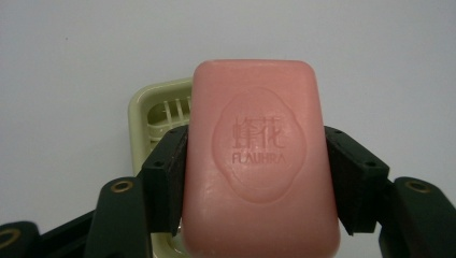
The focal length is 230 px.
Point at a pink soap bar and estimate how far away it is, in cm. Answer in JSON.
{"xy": [260, 213], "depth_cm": 7.2}
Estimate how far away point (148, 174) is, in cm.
6.8
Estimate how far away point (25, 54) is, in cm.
21.4
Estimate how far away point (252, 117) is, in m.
0.08
